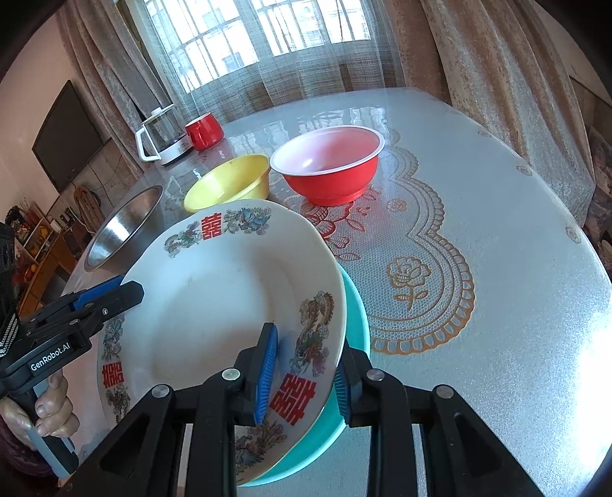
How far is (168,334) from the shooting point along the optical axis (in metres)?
0.160

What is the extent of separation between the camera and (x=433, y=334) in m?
0.128

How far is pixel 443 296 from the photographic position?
0.461ft

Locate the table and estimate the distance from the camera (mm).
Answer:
[497, 229], 156 mm

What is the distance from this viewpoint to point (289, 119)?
0.485 metres

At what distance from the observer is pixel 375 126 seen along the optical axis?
33.9 centimetres

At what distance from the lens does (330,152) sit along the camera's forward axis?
0.251 meters

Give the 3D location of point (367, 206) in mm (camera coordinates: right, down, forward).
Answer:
(65, -59, 218)

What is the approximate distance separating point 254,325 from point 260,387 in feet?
0.231

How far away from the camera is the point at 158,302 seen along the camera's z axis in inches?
6.72

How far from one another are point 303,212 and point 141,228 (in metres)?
0.199

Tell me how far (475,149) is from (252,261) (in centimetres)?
33.7

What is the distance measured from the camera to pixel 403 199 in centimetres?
21.0

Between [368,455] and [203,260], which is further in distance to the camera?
[203,260]

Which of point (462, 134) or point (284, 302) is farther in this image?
point (462, 134)

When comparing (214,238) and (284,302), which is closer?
(284,302)

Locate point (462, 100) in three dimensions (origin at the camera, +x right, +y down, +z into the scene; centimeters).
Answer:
(53.3, -55.3, 49.0)

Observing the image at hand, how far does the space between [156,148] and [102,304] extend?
2.055 feet

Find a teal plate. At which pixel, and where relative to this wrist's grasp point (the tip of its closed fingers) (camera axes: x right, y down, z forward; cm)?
(354,317), offset (3.1, -0.6, 0.9)
